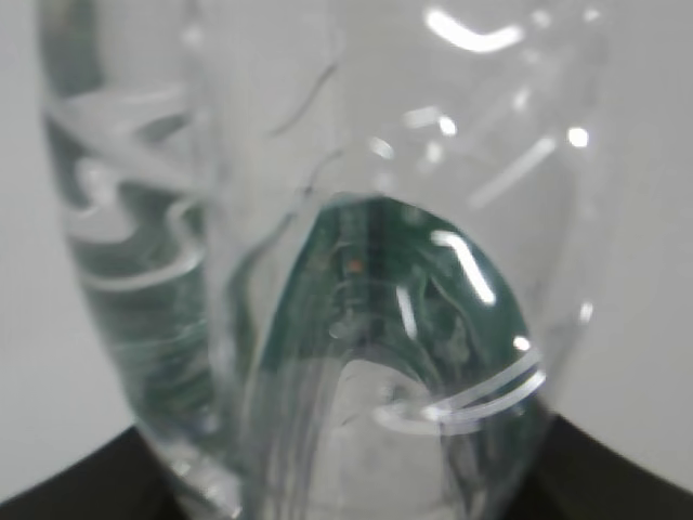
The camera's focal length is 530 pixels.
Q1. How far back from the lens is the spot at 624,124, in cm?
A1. 31.2 centimeters

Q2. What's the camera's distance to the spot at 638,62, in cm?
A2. 31.1 centimeters

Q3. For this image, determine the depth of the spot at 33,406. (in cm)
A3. 33.5 centimeters

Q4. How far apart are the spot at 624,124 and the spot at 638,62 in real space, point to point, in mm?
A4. 36 millimeters

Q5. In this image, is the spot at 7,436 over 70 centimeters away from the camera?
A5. Nope

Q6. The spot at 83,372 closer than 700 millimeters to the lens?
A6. Yep

